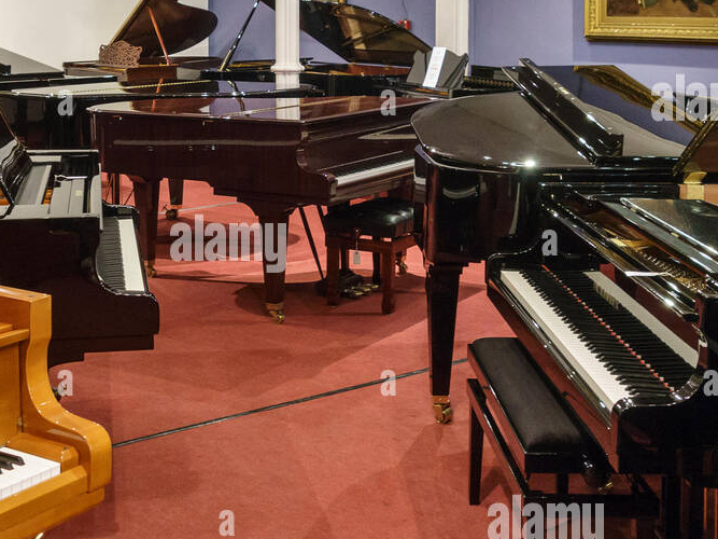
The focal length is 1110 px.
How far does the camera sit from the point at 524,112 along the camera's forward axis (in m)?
4.71

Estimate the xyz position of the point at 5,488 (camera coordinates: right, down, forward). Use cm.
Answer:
(-60, 37, 184)

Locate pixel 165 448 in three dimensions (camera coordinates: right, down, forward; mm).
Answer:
(-690, 640, 3917)

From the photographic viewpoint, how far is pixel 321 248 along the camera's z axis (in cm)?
734

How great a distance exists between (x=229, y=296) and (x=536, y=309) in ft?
10.2

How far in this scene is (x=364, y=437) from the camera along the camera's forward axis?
411cm

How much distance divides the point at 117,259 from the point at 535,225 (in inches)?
53.2

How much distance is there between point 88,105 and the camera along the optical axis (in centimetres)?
651

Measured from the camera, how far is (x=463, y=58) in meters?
7.44

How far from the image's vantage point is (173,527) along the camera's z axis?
329 cm

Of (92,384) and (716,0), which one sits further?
(716,0)

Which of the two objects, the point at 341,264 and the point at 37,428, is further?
the point at 341,264

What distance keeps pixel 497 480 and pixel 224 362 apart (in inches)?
63.8

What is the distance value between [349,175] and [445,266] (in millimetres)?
1469

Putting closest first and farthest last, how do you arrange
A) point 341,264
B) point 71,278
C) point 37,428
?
1. point 37,428
2. point 71,278
3. point 341,264

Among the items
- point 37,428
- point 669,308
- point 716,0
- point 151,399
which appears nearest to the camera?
point 37,428

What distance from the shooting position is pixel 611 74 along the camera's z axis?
4345mm

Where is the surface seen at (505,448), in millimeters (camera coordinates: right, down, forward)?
(367, 454, 2872)

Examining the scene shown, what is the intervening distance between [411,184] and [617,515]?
3.66m

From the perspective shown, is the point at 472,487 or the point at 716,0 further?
the point at 716,0

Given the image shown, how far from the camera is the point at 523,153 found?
4.00 meters

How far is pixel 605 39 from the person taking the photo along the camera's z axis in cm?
894

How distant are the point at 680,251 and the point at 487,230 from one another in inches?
46.9
